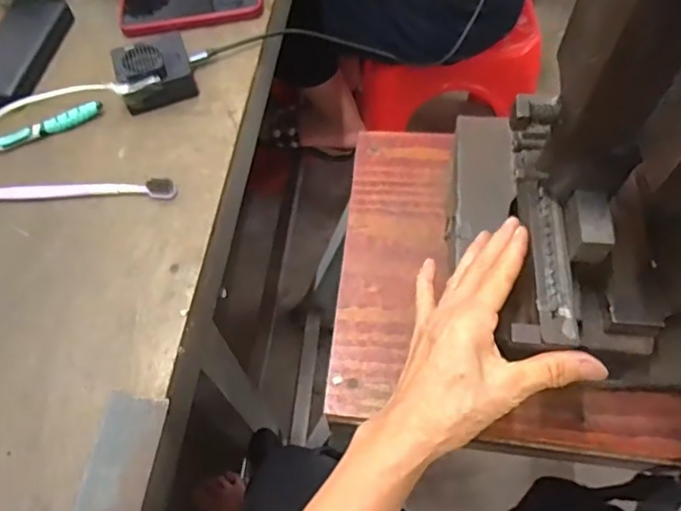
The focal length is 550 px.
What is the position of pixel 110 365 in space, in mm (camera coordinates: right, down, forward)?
(-185, 89, 433)

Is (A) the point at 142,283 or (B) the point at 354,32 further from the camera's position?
(B) the point at 354,32

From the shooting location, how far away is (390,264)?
0.514 meters

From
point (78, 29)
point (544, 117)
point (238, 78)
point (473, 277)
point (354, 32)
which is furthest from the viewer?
point (354, 32)

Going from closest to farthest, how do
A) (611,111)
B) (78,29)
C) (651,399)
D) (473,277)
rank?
(611,111)
(473,277)
(651,399)
(78,29)

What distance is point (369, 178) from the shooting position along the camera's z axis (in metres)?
0.564

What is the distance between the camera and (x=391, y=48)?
862mm

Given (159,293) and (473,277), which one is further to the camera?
(159,293)

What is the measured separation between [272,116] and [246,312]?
0.442m

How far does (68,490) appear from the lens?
383mm

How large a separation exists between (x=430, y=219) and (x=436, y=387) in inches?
9.15

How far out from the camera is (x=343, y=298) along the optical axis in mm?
495

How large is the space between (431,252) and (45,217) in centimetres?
36.4

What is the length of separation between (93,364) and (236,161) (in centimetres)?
23.4

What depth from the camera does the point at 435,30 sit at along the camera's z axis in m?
0.834

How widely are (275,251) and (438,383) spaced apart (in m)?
0.809

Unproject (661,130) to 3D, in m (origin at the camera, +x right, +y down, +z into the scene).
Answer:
(0.147, -0.058, 0.264)

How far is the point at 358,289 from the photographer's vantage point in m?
0.500

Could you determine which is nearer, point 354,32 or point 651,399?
point 651,399

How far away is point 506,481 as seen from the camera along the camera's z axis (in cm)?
107.2

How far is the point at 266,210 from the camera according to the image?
1253 millimetres

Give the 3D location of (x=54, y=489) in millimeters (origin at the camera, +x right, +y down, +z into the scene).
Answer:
(-206, 169, 385)

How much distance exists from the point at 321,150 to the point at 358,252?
72.0 centimetres
